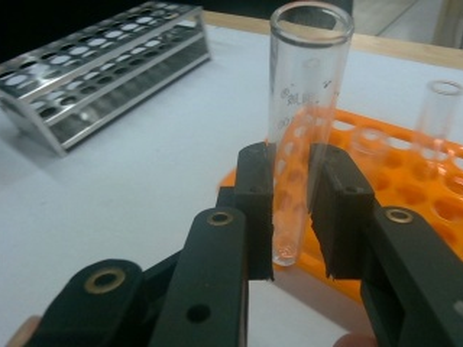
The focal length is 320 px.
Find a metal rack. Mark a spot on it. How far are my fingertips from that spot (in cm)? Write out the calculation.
Where the fingertips would meet: at (291, 191), depth ≈ 11.2 cm
Metal rack: at (68, 86), depth ≈ 32.3 cm
Ahead = object depth - fingertip depth = 32.3 - 11.2 = 21.1 cm
Right of the fingertips ≈ -21.4 cm
Down from the fingertips ≈ -9.7 cm
Straight-line distance = √(ahead² + right² + down²) = √(21.1² + (-21.4)² + (-9.7)²) = 31.6 cm
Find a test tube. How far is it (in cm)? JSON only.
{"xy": [308, 90], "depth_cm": 6.7}
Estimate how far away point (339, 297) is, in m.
0.200
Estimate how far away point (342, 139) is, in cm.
23.2
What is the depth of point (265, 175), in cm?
8.3
